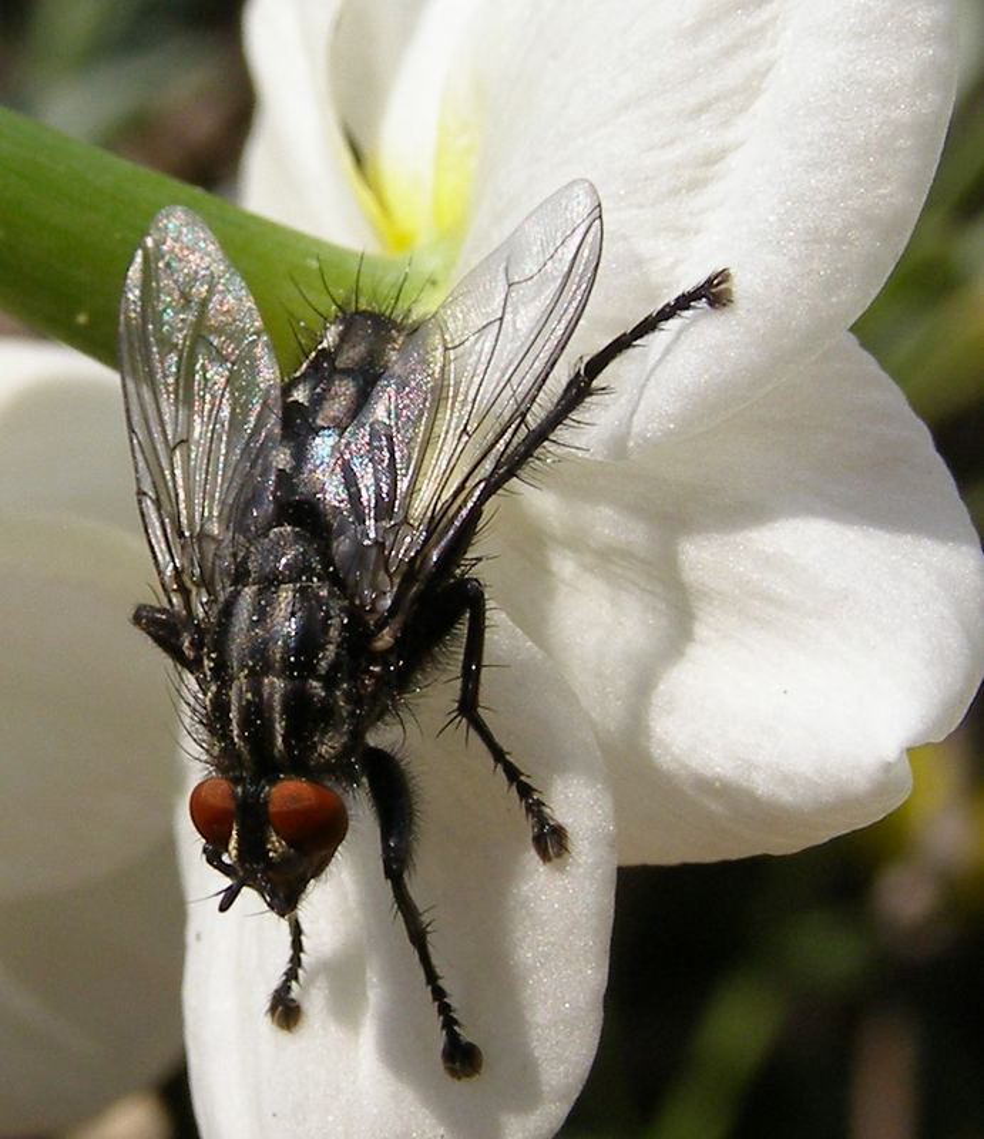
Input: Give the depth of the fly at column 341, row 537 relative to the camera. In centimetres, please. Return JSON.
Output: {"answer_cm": 6.0}
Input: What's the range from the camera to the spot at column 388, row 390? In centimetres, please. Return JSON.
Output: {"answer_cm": 6.0}
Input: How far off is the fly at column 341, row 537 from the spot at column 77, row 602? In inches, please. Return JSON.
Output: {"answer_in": 0.3}
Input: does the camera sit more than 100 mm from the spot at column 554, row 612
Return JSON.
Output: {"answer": false}
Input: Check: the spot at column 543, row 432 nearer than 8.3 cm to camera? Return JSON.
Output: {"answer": true}
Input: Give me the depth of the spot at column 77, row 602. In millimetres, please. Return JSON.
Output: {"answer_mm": 64}
